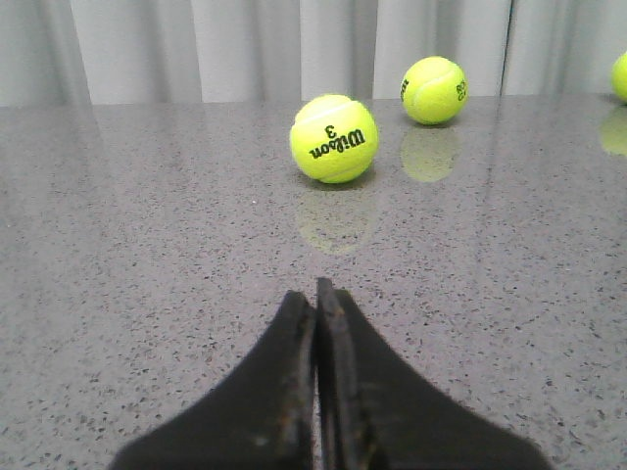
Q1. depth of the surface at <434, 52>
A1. It's roughly 61.8 cm from the lens.

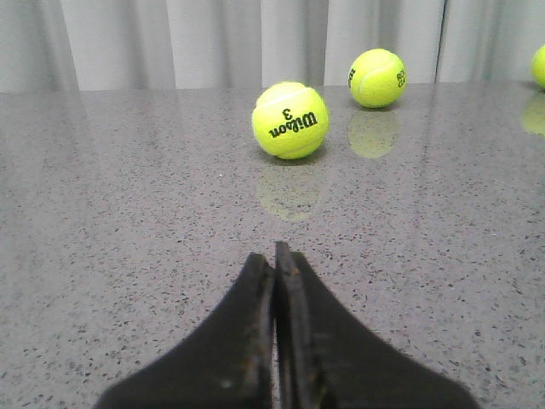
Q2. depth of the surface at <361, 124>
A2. It's roughly 47.3 cm from the lens.

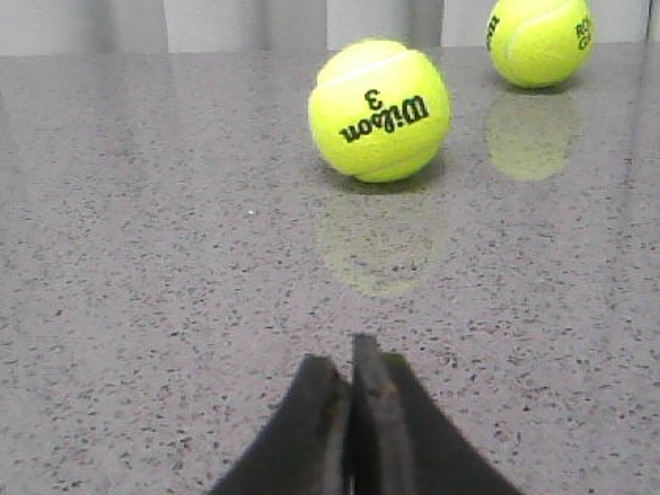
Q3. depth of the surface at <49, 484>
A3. It's roughly 21.8 cm from the lens.

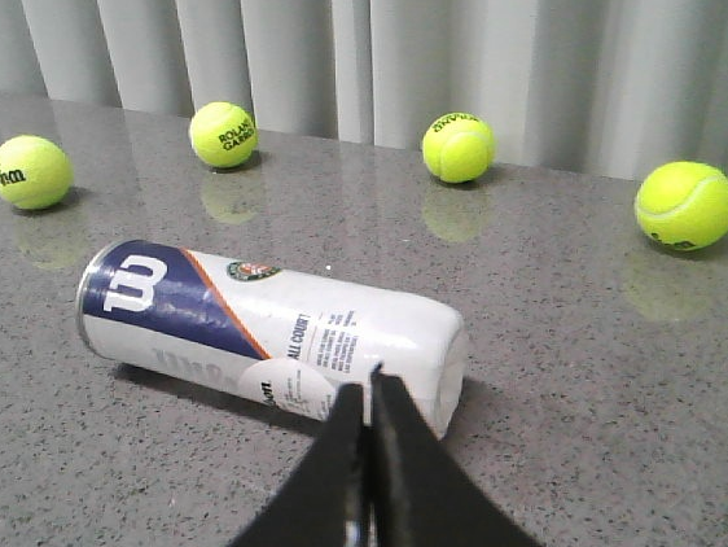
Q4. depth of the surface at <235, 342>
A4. It's roughly 32.0 cm from the lens.

